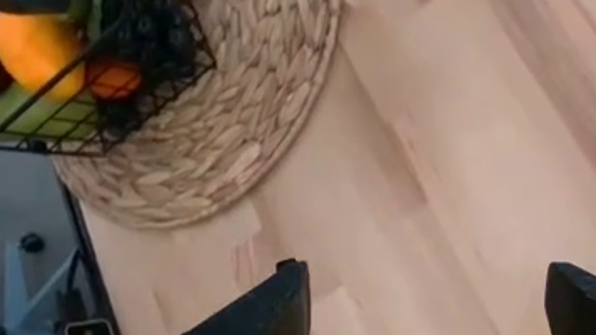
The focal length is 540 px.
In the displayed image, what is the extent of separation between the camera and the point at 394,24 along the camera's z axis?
0.43 meters

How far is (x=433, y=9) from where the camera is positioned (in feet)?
1.36

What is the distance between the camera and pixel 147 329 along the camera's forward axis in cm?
53.2

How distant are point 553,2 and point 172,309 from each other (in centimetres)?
41.4

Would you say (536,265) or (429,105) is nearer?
(536,265)

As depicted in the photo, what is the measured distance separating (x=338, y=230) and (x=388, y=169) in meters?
0.06

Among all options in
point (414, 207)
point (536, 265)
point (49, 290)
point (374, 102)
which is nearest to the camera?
point (536, 265)

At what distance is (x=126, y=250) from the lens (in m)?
0.56

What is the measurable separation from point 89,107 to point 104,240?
0.15 meters

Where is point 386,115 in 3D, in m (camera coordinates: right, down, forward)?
(0.071, -0.041, 0.424)

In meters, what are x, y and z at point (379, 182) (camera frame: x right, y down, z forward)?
(0.065, 0.012, 0.418)

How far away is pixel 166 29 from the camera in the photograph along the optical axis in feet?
1.48

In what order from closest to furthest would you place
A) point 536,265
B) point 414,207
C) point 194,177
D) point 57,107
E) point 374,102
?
point 536,265 → point 414,207 → point 374,102 → point 57,107 → point 194,177

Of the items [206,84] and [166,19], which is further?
[206,84]

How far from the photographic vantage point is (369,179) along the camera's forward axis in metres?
0.42

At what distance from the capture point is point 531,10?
1.220 feet

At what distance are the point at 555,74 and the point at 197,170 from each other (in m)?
0.31

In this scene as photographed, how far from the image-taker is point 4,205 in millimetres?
2220

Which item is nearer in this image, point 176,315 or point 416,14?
point 416,14

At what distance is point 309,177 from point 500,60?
0.18 meters

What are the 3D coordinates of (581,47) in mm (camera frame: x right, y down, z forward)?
(194, -83, 348)

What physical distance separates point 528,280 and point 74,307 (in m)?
0.42

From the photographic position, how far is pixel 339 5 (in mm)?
455
